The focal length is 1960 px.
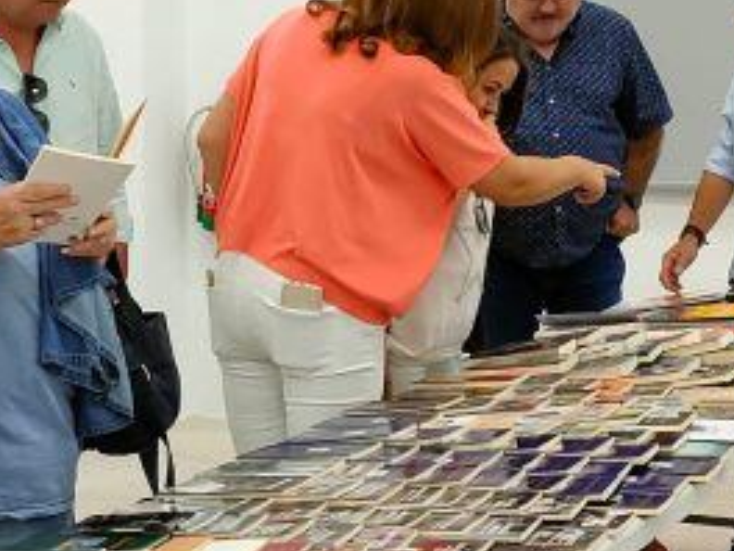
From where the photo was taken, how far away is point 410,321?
3632 mm

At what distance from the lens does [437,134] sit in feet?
10.9

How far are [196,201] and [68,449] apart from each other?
4074 mm

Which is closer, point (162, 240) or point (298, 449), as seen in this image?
point (298, 449)

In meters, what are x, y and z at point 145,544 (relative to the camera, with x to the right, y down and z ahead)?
(-0.29, 0.36, 2.58)

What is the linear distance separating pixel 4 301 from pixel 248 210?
0.77 m

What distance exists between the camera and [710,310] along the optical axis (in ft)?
14.5

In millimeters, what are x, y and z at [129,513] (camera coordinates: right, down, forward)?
(-337, 337, 2757)

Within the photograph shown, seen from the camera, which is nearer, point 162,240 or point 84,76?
point 84,76

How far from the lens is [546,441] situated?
10.5 feet

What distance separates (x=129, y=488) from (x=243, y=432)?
2414 mm

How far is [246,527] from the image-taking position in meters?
2.67

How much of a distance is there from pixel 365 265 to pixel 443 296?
280mm

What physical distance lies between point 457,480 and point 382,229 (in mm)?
613

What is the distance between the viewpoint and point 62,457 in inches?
110

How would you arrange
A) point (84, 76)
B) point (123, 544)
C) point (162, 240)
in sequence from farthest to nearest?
1. point (162, 240)
2. point (84, 76)
3. point (123, 544)

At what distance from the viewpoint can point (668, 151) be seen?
6290 mm

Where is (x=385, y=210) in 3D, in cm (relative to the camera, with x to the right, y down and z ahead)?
(3, -11, 339)

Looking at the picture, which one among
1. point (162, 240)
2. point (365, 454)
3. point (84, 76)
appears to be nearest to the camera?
point (365, 454)

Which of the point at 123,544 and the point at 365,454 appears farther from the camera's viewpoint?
the point at 365,454

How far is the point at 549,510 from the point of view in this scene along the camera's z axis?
9.03 feet

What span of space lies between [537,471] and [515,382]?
722 millimetres

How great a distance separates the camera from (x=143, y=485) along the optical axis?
19.5 ft
